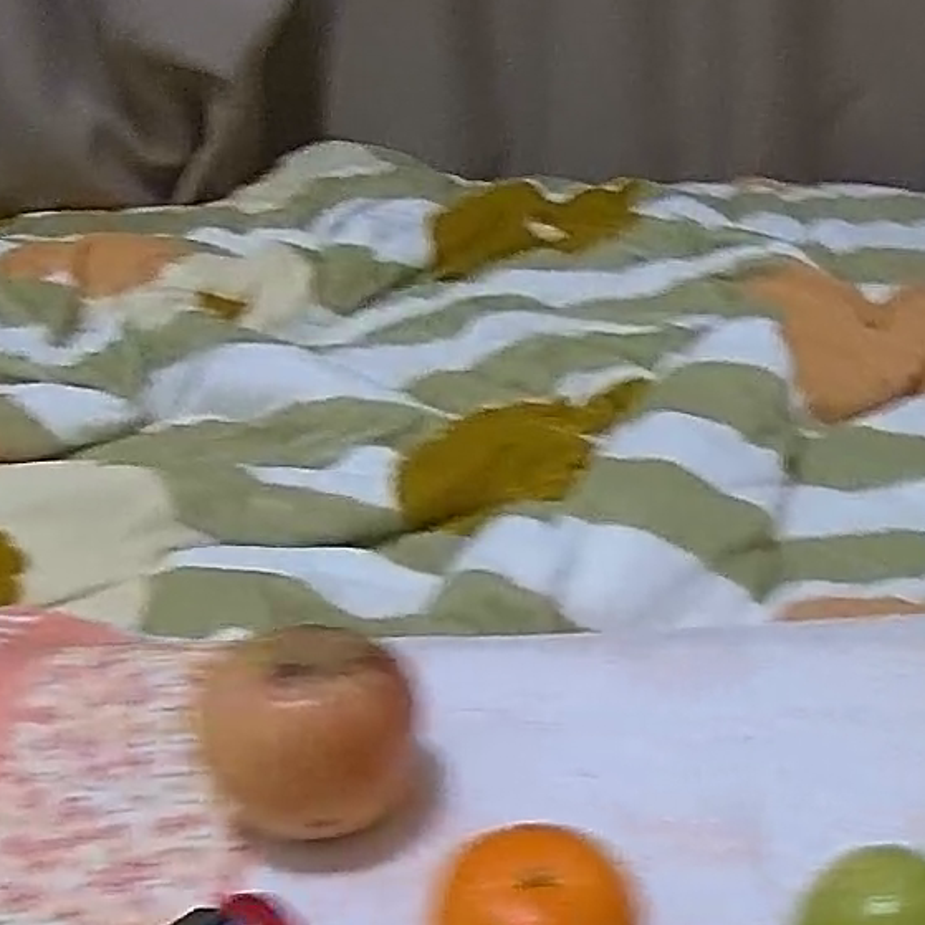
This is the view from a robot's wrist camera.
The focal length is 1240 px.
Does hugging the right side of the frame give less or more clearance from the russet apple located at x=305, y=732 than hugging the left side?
more
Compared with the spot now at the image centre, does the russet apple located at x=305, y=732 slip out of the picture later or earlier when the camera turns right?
earlier
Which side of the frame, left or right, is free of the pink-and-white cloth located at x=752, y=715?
left
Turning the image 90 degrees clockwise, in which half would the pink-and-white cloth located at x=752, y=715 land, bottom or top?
bottom
